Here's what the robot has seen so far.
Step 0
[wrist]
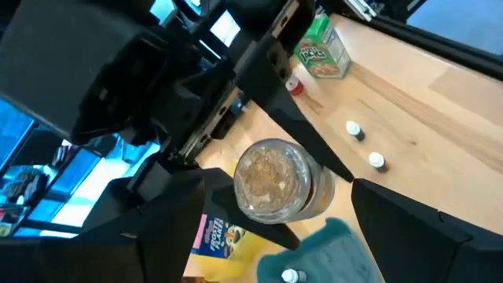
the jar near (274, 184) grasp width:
1.5 inches
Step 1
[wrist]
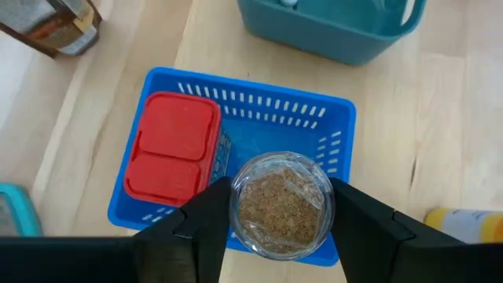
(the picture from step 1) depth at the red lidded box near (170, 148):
5.7 inches
